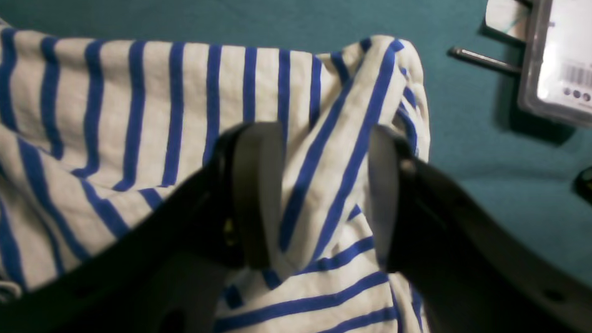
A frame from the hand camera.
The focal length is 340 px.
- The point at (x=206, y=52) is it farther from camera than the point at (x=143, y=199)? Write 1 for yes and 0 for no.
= 1
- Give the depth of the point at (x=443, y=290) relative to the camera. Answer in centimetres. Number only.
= 7.4
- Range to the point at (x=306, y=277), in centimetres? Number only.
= 16.5
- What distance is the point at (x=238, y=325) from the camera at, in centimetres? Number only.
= 16.2
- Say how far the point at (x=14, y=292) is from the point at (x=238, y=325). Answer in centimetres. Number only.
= 9.9
